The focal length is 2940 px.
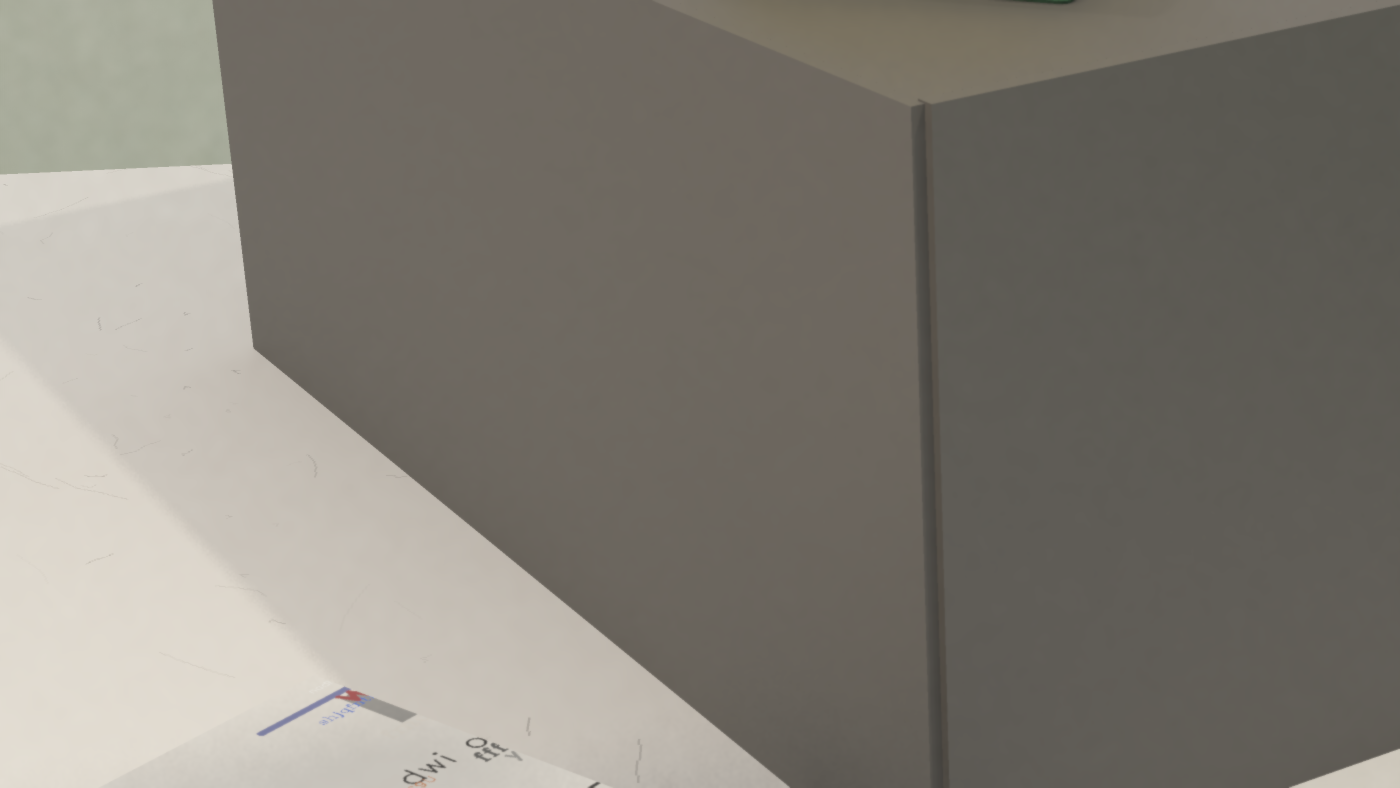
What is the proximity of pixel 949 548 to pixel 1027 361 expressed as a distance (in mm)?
46

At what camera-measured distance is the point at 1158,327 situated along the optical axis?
26.39 inches

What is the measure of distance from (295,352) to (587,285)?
26.2cm

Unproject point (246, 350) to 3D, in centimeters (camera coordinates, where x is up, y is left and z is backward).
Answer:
(1.6, 16.5, -107.0)

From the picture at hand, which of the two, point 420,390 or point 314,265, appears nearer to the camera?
point 420,390

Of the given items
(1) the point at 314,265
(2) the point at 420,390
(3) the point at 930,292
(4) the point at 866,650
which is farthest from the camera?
(1) the point at 314,265

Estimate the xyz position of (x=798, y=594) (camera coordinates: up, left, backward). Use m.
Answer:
(-0.049, -0.024, -0.721)

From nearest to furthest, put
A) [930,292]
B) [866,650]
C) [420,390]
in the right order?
[930,292]
[866,650]
[420,390]

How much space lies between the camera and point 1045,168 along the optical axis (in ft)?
2.10

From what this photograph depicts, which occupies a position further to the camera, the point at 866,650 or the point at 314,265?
the point at 314,265

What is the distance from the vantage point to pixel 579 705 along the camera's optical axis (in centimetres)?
79.9

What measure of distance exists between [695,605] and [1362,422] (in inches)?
7.13

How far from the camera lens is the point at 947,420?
649 millimetres

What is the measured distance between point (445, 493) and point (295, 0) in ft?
0.55

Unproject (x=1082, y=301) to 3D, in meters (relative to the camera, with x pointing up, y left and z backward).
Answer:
(0.021, -0.085, -0.657)

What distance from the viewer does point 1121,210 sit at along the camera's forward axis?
2.149 ft

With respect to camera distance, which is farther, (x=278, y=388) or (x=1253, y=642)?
(x=278, y=388)

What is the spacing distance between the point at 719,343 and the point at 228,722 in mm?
152

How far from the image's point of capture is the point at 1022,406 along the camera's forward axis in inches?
25.92

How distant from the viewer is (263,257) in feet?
3.40

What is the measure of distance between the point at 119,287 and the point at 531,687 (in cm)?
39.7

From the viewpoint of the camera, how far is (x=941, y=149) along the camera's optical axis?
2.055 feet

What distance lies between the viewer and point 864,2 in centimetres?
70.7
